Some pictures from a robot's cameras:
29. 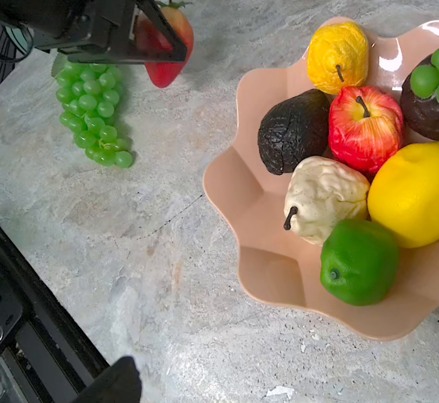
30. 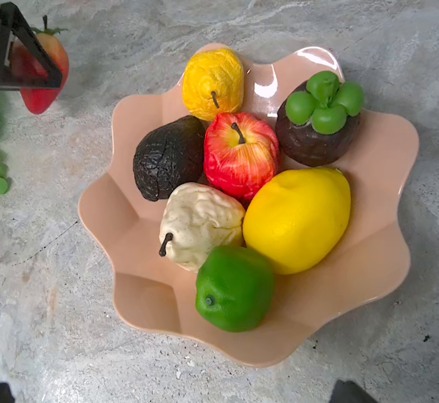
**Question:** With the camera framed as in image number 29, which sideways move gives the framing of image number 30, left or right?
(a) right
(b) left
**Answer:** a

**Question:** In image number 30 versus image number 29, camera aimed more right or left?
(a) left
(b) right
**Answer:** b

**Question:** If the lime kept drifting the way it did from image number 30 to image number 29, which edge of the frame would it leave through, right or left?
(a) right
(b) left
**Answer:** a

